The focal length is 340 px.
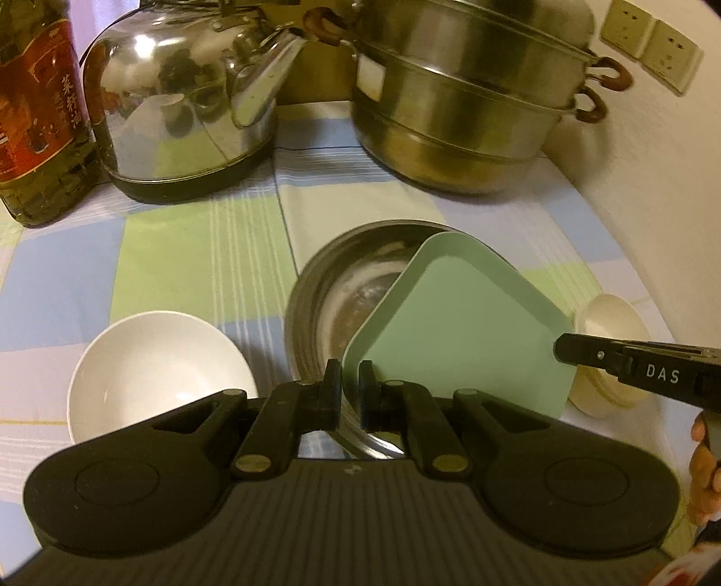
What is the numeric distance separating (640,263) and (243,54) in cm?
57.5

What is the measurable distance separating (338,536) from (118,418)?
20.5 centimetres

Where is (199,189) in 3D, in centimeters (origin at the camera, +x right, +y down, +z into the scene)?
(-16.2, -10.2, 32.0)

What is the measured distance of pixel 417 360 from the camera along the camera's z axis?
0.177 m

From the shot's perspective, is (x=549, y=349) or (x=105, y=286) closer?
(x=549, y=349)

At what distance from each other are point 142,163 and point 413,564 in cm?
36.6

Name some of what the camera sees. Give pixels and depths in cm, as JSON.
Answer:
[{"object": "shiny kettle", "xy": [180, 112], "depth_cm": 25.2}, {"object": "pale green square plate", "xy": [455, 333], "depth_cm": 18.7}, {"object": "round steel basin", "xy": [333, 306], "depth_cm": 25.7}, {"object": "white bowl", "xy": [157, 369], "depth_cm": 19.2}, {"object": "tiered steel steamer pot", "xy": [464, 99], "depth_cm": 26.5}]

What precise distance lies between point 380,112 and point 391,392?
30.7 cm

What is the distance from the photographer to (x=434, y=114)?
28.9 centimetres

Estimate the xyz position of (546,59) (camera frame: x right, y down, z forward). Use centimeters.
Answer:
(17.9, -21.0, 21.9)

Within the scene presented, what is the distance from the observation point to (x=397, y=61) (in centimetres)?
26.4

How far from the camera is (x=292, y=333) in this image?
0.729 ft

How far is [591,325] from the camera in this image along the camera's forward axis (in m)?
0.304

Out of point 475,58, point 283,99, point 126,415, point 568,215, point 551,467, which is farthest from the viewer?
point 283,99

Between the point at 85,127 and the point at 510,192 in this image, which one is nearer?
the point at 85,127

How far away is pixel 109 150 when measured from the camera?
0.863 ft

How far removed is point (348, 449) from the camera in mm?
181

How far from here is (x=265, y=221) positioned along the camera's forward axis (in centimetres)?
32.6
